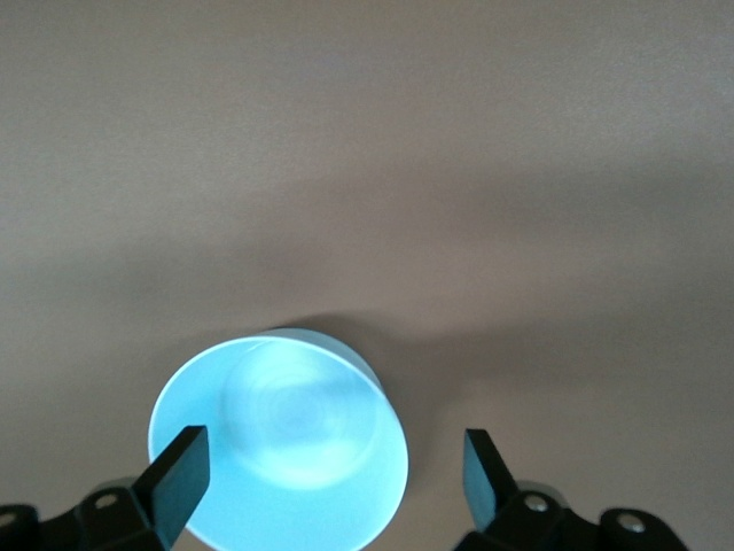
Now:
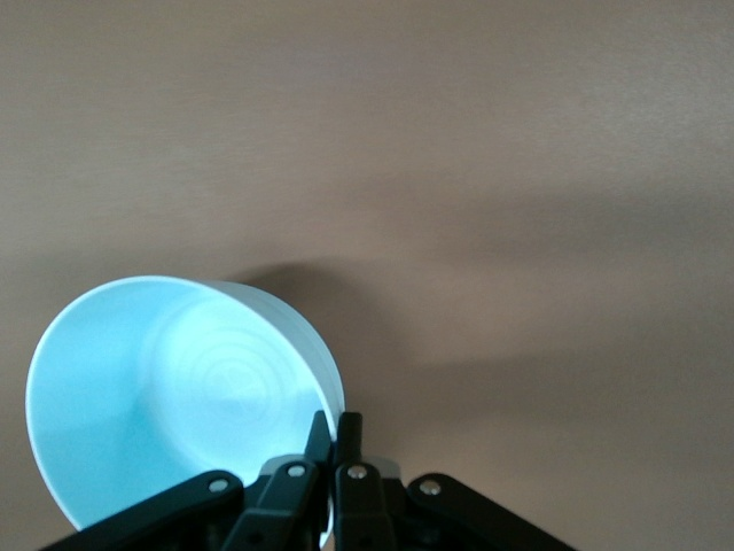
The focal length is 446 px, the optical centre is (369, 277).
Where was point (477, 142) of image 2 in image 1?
[461, 163]
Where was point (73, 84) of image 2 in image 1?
[95, 129]
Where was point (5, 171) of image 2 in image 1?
[37, 210]
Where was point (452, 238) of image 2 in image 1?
[443, 249]
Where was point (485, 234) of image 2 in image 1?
[473, 245]
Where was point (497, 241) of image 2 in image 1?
[484, 251]
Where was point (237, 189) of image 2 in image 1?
[247, 216]
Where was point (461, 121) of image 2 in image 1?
[446, 144]
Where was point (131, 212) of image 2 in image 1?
[152, 241]
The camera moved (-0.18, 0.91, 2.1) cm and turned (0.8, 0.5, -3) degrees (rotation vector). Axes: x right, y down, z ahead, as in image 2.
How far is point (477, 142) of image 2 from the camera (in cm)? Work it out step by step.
Match in image 1: (461, 163)
Lens distortion: small
Corrected for the turn = (461, 163) rotated by (-0.8, -0.5, 3) degrees = (462, 175)
Disparity in y = 175 − 142 = 33 px
Pixels from centre = 175 − 277 = -102 px
Depth = (focal length × move down − pixels from centre × move ahead) / disparity = (446 × 0.91 − (-102) × 2.1) / 33 = (405.86 − (-214.2)) / 33 = 620.06 / 33 = 18.8 cm
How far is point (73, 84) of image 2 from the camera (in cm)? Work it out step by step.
Match in image 1: (95, 129)
Lens distortion: small
Corrected for the turn = (95, 129) rotated by (-0.8, -0.5, 3) degrees = (99, 121)
Disparity in y = 121 − 84 = 37 px
Pixels from centre = 121 − 277 = -156 px
Depth = (focal length × move down − pixels from centre × move ahead) / disparity = (446 × 0.91 − (-156) × 2.1) / 37 = (405.86 − (-327.6)) / 37 = 733.46 / 37 = 19.8 cm
